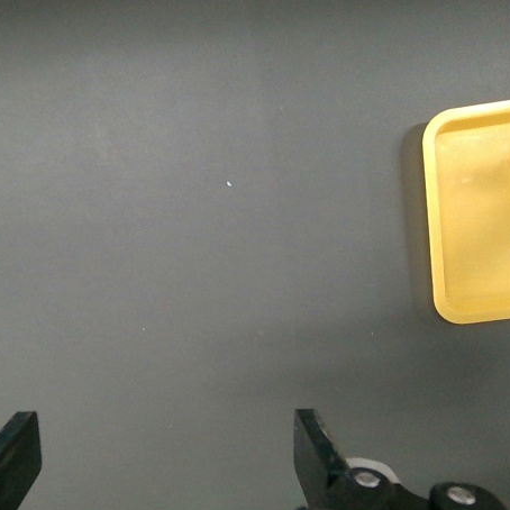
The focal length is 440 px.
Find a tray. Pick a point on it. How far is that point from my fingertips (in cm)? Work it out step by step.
Where the fingertips would meet: pixel (168, 439), depth ≈ 16.4 cm
Tray: pixel (483, 224), depth ≈ 55.2 cm
Forward = object depth − fingertip depth = 55.2 − 16.4 = 38.8 cm
Right of the fingertips ≈ 37.9 cm
Down from the fingertips ≈ -12.7 cm
Total distance = √(forward² + right² + down²) = √(38.8² + 37.9² + (-12.7)²) = 55.7 cm
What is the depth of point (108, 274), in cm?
59.6
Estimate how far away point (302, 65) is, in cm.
53.4
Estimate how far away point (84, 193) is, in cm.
57.8
